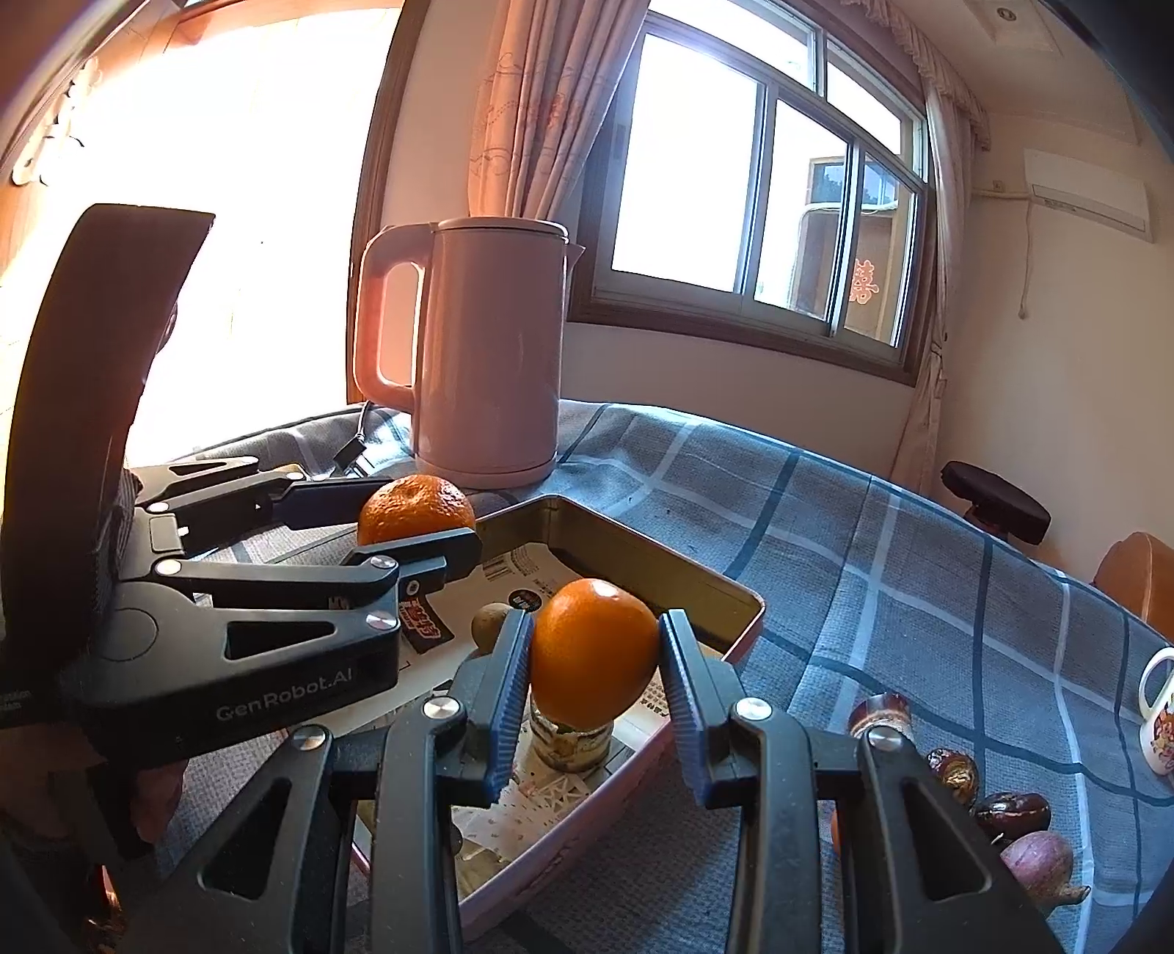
**For a two-finger grasp, how wide is the smooth round orange seen at 596,641?
(A) 0.063 metres (B) 0.032 metres**
B

**Please compare the pink kettle and the smooth round orange seen at 596,641 and say which is nearer to the camera.
(A) the smooth round orange (B) the pink kettle**
A

